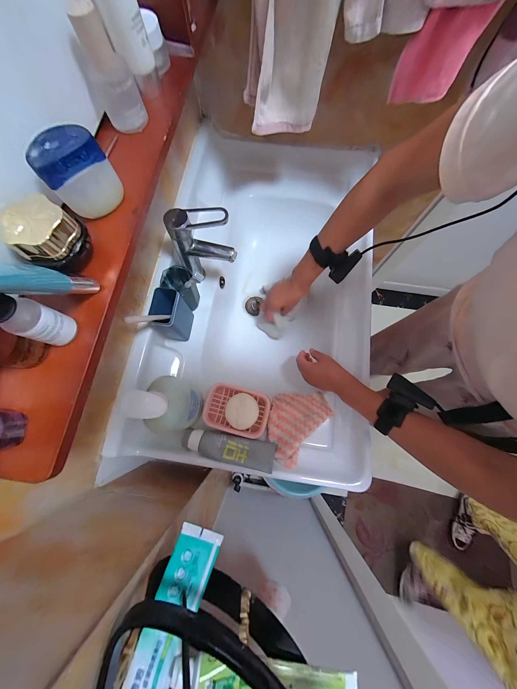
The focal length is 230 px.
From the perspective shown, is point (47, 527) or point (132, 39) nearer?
point (132, 39)

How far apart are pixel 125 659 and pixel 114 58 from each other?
559 mm

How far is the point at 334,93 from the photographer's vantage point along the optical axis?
0.54m

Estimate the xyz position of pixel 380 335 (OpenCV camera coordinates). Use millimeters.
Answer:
(405, -30, 757)

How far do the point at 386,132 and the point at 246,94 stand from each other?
0.39 meters

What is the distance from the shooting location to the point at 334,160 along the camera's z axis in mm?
595

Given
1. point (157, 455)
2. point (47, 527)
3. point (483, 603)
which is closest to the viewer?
point (47, 527)

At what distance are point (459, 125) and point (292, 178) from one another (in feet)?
1.59

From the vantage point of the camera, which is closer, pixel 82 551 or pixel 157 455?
pixel 82 551

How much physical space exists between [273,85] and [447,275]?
4.002 ft

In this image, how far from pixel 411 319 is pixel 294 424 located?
47.2 cm

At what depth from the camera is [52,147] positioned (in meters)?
0.18

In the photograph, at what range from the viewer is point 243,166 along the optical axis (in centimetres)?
63.3

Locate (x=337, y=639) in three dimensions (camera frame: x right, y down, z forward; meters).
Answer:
(0.169, 0.635, 0.488)

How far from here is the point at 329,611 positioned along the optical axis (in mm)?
547

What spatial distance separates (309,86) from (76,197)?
445mm

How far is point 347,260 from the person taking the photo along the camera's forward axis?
17.19 inches

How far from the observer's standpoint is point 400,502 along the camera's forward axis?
110.3cm

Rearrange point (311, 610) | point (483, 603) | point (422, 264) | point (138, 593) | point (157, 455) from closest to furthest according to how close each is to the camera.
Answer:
point (138, 593) < point (157, 455) < point (311, 610) < point (483, 603) < point (422, 264)

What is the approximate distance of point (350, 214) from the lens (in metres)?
0.39

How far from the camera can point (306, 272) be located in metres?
0.47

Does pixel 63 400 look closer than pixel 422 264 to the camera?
Yes

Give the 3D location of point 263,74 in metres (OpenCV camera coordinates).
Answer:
(0.008, -0.432, 0.363)
